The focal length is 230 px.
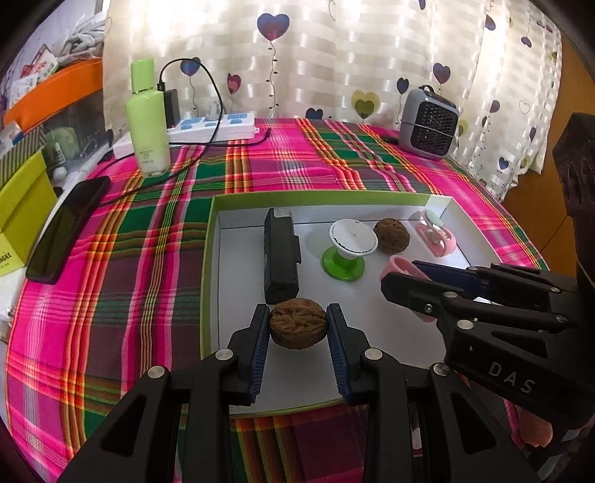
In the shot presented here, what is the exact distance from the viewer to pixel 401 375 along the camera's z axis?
0.211ft

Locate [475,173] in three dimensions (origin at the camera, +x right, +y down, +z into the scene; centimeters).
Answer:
(71.4, -31.9, 67.4)

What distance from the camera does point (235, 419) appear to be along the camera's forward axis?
0.313 ft

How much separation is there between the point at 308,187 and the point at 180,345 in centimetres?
19.4

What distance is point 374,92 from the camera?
0.427 m

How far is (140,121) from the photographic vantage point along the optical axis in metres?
0.180

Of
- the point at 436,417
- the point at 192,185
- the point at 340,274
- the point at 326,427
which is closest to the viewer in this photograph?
the point at 436,417

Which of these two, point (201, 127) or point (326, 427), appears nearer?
point (326, 427)

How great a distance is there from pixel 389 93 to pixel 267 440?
635 millimetres

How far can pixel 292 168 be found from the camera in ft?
0.860

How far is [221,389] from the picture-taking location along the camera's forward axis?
0.063m

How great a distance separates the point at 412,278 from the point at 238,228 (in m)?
0.139

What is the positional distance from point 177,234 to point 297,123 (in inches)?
13.44

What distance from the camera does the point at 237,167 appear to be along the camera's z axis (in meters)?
0.254

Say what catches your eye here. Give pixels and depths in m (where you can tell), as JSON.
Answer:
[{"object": "grey fan heater", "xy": [430, 123], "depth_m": 0.313}, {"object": "pink tape dispenser", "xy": [435, 234], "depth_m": 0.187}, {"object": "white power strip", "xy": [212, 128], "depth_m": 0.294}, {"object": "brown walnut", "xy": [298, 323], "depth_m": 0.106}, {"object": "dark phone", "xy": [69, 227]}, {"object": "green bottle", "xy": [147, 119], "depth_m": 0.184}]

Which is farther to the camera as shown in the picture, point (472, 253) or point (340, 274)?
point (472, 253)

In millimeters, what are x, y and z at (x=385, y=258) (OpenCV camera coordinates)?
(74, 5, 183)

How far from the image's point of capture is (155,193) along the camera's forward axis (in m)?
0.217
